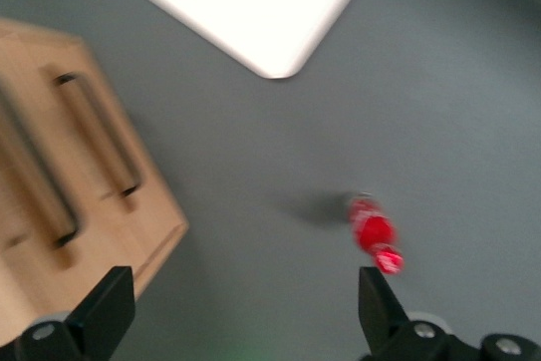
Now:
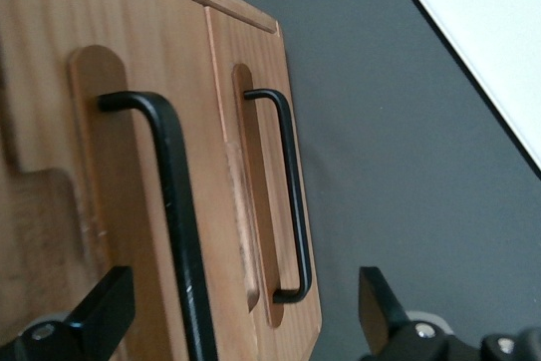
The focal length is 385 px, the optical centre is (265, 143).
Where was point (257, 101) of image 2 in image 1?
[81, 81]
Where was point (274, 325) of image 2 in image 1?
[136, 207]
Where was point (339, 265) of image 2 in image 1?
[187, 178]
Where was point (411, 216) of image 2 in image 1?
[216, 128]
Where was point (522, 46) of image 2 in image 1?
[233, 5]
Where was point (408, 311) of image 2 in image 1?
[239, 188]
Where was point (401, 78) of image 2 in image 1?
[177, 44]
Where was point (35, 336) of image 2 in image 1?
on the gripper
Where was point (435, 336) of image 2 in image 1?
on the gripper
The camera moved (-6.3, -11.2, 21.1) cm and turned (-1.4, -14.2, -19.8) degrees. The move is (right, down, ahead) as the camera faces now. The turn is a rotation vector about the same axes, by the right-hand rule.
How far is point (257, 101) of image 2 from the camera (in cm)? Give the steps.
Same point in image 1: (81, 81)
Lens distortion: small
With the camera's turn undone = (81, 81) rotated by (1.4, 14.2, 19.8) degrees = (216, 37)
Disparity in y = 37 - 101 = -64 px
Pixels from centre = 37 - 143 = -106 px
Depth = (focal length · move down - pixels from centre · move ahead) / disparity = (385 · (-11.2) - (-106) · 21.1) / (-64) = (-4312 - (-2236.6)) / (-64) = -2075.4 / (-64) = 32.4 cm
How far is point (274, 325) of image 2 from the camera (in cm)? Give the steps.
Same point in image 1: (136, 207)
Lens distortion: small
With the camera's turn undone = (136, 207) rotated by (1.4, 14.2, 19.8) degrees = (223, 165)
Disparity in y = 165 - 325 = -160 px
Pixels from centre = 165 - 143 = 22 px
Depth = (focal length · move down - pixels from centre · move ahead) / disparity = (385 · (-11.2) - 22 · 21.1) / (-160) = (-4312 - 464.2) / (-160) = -4776.2 / (-160) = 29.9 cm
